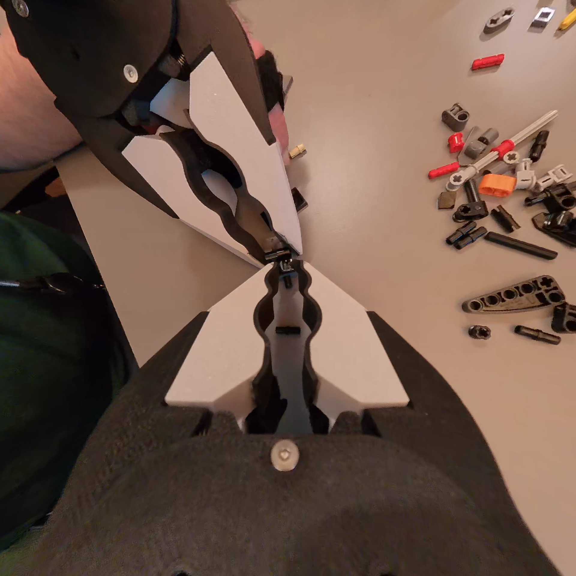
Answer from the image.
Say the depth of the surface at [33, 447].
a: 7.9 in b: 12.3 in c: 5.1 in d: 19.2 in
a: 7.9 in
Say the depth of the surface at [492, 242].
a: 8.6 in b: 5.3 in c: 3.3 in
b: 5.3 in
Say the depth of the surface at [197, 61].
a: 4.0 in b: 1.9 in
a: 4.0 in
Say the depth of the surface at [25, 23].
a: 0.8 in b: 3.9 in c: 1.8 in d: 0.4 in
b: 3.9 in
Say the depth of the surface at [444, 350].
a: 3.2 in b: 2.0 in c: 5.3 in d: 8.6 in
c: 5.3 in
